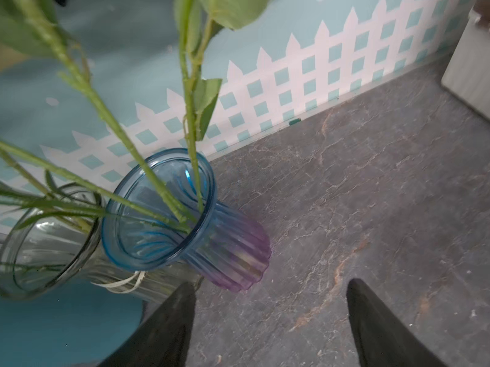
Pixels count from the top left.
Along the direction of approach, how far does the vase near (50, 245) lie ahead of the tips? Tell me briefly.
Still 8.9 cm.
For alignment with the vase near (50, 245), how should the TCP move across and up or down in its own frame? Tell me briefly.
Move 21.5 cm to the left and 5.8 cm down.
